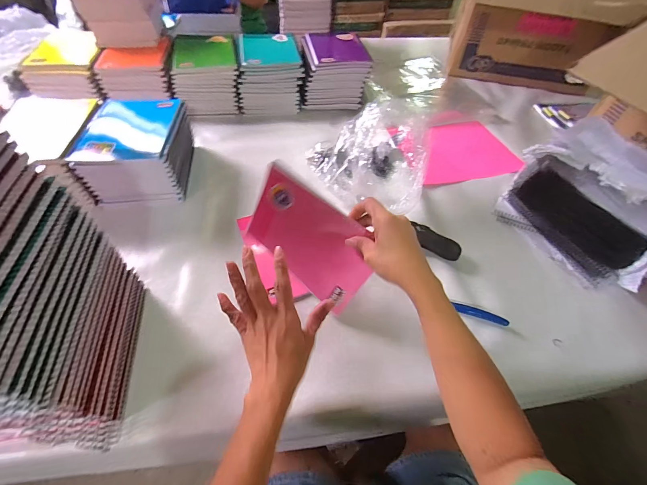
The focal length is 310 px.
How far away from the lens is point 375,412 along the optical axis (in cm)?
43.5

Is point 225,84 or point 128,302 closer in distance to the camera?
point 128,302

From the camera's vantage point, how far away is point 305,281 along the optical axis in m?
0.475

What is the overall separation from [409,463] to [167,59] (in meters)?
0.994

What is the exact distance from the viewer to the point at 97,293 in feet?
1.166

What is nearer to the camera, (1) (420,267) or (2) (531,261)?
(1) (420,267)

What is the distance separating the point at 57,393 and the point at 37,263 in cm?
12.2

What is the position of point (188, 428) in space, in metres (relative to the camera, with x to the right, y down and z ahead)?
(-0.172, 0.236, 0.388)

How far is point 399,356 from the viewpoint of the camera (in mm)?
440

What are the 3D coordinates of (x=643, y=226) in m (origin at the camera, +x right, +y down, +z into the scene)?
(0.559, -0.028, 0.551)

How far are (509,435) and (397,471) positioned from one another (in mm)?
317

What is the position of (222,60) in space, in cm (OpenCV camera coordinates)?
(-25.1, -45.0, 75.1)

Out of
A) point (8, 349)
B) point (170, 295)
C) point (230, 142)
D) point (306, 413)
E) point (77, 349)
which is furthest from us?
point (230, 142)

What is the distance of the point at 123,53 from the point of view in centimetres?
73.4

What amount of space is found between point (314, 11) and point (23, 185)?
907mm

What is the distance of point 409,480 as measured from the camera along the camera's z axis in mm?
504

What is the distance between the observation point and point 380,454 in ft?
2.202

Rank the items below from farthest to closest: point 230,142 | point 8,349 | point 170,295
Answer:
point 230,142 > point 170,295 > point 8,349

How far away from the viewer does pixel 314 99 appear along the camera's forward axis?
0.811m

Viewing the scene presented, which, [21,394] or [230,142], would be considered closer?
[21,394]

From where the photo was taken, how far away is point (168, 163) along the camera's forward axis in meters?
0.537

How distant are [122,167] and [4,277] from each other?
0.356 metres

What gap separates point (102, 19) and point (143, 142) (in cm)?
40.1
